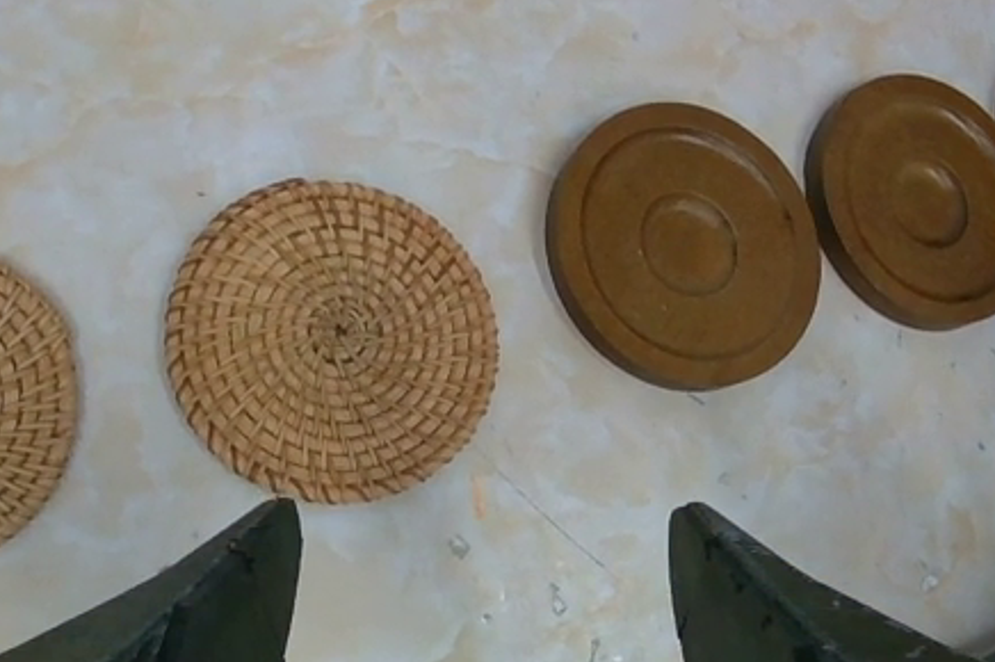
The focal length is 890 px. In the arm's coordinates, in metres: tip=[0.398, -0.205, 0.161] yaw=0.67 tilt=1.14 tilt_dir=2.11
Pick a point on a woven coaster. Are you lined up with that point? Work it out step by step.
Woven coaster: at (334, 336)
Going straight down, the gripper lands at: (371, 581)
Gap right in the picture ~ -0.016 m
Gap up in the picture ~ 0.076 m
Picture right, in the arm's axes = (cos(yaw), sin(yaw)) = (cos(0.67), sin(0.67)) = (0.784, 0.621)
Picture up, in the arm's axes = (-sin(yaw), cos(yaw)) = (-0.621, 0.784)
Move = gap right * picture right + gap up * picture up = -0.016 * (0.784, 0.621) + 0.076 * (-0.621, 0.784) = (-0.060, 0.050) m
New position = tip + move = (0.398, -0.205) + (-0.060, 0.050) = (0.338, -0.155) m
Distance to move = sqrt((-0.060)**2 + 0.050**2) = 0.078 m
Lined up (within 0.02 m)? 0.078 >= 0.02, so no
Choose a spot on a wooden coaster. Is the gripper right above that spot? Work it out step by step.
Wooden coaster: at (920, 199)
Going straight down, the gripper lands at: (371, 581)
Gap right in the picture ~ 0.224 m
Gap up in the picture ~ 0.160 m
Picture right, in the arm's axes = (cos(yaw), sin(yaw)) = (cos(0.67), sin(0.67)) = (0.784, 0.621)
Picture up, in the arm's axes = (-sin(yaw), cos(yaw)) = (-0.621, 0.784)
Move = gap right * picture right + gap up * picture up = 0.224 * (0.784, 0.621) + 0.160 * (-0.621, 0.784) = (0.076, 0.265) m
New position = tip + move = (0.398, -0.205) + (0.076, 0.265) = (0.474, 0.060) m
Distance to move = sqrt(0.076**2 + 0.265**2) = 0.276 m
Lined up (within 0.02 m)? 0.276 >= 0.02, so no
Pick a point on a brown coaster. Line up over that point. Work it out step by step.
Brown coaster: at (683, 240)
Going straight down, the gripper lands at: (371, 581)
Gap right in the picture ~ 0.111 m
Gap up in the picture ~ 0.126 m
Picture right, in the arm's axes = (cos(yaw), sin(yaw)) = (cos(0.67), sin(0.67)) = (0.784, 0.621)
Picture up, in the arm's axes = (-sin(yaw), cos(yaw)) = (-0.621, 0.784)
Move = gap right * picture right + gap up * picture up = 0.111 * (0.784, 0.621) + 0.126 * (-0.621, 0.784) = (0.009, 0.168) m
New position = tip + move = (0.398, -0.205) + (0.009, 0.168) = (0.407, -0.037) m
Distance to move = sqrt(0.009**2 + 0.168**2) = 0.168 m
Already lined up (within 0.02 m)? 0.168 >= 0.02, so no
